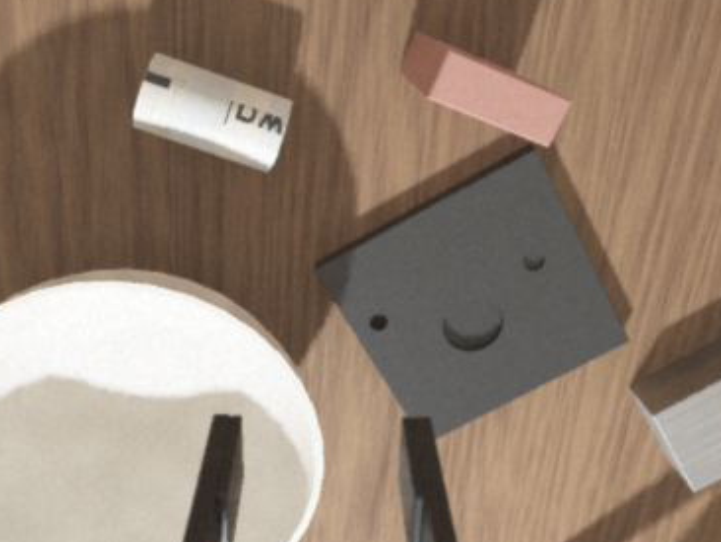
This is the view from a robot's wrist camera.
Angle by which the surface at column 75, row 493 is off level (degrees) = 49°
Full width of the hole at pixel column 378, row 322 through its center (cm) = 0.9 cm
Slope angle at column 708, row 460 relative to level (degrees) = 0°
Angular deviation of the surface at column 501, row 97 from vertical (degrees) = 90°
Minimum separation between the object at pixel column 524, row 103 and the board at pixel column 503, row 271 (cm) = 2.2 cm
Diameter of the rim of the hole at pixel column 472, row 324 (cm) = 3.1 cm
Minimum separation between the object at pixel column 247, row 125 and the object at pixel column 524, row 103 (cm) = 5.0 cm
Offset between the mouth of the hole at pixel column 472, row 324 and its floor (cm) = 0.5 cm
